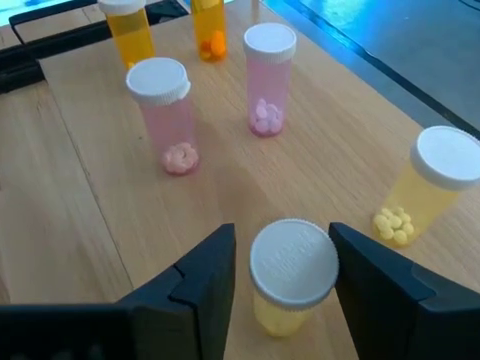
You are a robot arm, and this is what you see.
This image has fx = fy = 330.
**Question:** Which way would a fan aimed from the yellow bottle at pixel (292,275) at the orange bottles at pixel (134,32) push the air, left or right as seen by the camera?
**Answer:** Left

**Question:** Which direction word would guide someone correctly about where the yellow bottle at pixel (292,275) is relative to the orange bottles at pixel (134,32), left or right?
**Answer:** Right

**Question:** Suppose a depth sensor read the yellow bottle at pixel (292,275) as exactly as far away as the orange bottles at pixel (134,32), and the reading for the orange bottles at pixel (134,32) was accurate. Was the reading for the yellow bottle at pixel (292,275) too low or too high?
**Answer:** Too high

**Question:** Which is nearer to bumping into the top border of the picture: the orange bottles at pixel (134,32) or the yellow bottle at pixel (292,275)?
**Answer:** The orange bottles

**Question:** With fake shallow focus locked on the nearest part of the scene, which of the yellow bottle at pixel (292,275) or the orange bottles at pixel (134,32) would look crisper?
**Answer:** The yellow bottle

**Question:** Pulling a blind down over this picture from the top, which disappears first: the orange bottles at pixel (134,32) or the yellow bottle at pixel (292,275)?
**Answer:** The orange bottles

